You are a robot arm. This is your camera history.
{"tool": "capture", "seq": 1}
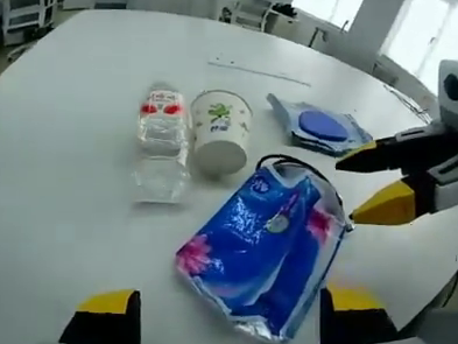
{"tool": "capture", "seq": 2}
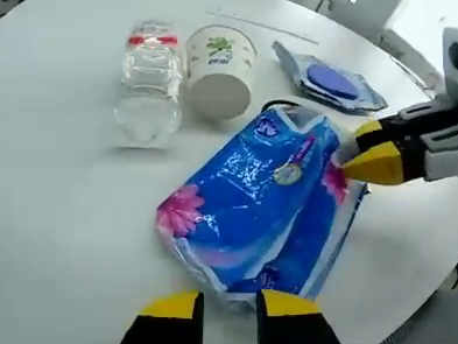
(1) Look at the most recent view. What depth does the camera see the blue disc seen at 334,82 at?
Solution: I'd estimate 36.0 centimeters.
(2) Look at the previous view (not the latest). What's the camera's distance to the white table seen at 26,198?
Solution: 17.2 centimeters from the camera.
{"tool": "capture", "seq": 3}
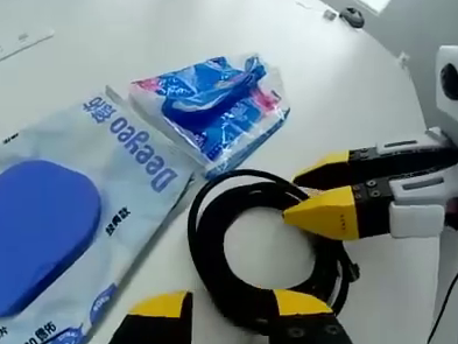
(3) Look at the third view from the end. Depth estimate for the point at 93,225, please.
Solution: It's about 18.2 centimeters away.
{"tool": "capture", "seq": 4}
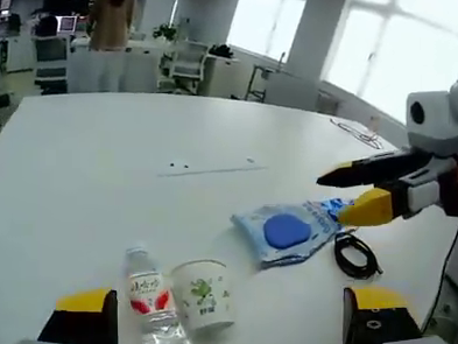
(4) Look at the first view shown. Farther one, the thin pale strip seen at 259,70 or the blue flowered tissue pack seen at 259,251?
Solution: The thin pale strip is more distant.
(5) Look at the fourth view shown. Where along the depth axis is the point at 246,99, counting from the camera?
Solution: Looks like 347.6 centimeters.
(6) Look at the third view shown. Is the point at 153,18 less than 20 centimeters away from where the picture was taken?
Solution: No.
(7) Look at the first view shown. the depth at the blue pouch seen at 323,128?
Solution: The depth is 40.6 centimeters.
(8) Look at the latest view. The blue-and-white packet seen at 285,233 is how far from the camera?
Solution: 44.5 centimeters, roughly.
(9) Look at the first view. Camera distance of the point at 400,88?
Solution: Roughly 211.1 centimeters.
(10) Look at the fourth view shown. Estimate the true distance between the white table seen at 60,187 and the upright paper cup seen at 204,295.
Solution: The distance is about 35.1 centimeters.
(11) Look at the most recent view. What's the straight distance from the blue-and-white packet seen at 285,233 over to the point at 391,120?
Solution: Roughly 234.0 centimeters in a straight line.
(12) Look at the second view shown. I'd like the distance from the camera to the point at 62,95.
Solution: The point at 62,95 sits about 18.3 centimeters away.
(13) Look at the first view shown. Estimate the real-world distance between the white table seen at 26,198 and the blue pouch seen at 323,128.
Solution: My estimate is 43.9 centimeters.
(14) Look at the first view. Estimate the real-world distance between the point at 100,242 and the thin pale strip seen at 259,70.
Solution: Roughly 53.1 centimeters.
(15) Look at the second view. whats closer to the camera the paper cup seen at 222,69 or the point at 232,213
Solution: I'd say the point at 232,213.
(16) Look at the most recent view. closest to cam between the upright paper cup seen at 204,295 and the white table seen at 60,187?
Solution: Pretty sure it's the upright paper cup.
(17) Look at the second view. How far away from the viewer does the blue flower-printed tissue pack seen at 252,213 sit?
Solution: 14.1 centimeters or so.
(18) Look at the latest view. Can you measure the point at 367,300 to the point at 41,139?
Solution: It comes to 71.5 centimeters.
